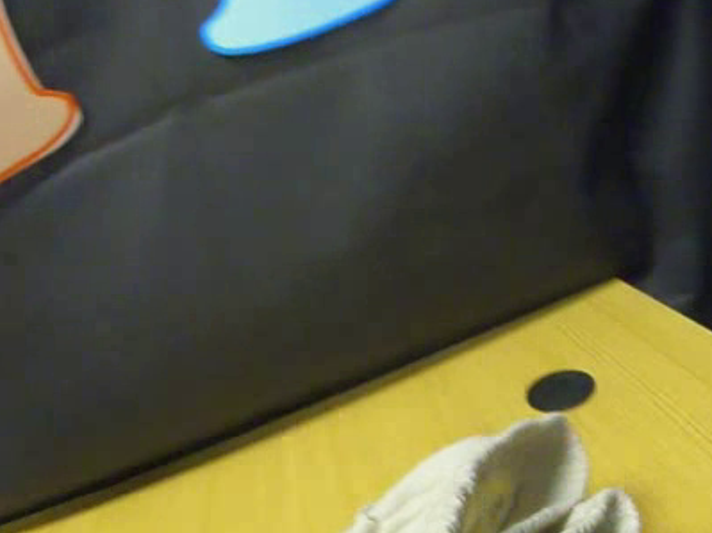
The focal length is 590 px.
1. Is the separation between the spot at pixel (416, 328) and the camera under 1.2 meters? Answer yes or no.
Yes.
2. Can you measure the spot at pixel (311, 319) to the spot at pixel (289, 196)?
Around 0.121 meters.
3. Find the distance between the spot at pixel (300, 159) and the camera.
Around 0.457 meters.
4. Quick one: depth of the spot at pixel (386, 220)?
Around 0.480 meters.
5. In this photo, does the spot at pixel (311, 319) lie less than 1 meter from the point the shot was taken from? Answer yes or no.
Yes.
6. How far off is the spot at pixel (587, 150) from whoever took this picture?
Around 0.497 meters.
7. What distance is the spot at pixel (289, 196) from the camera at?
Around 0.463 meters.
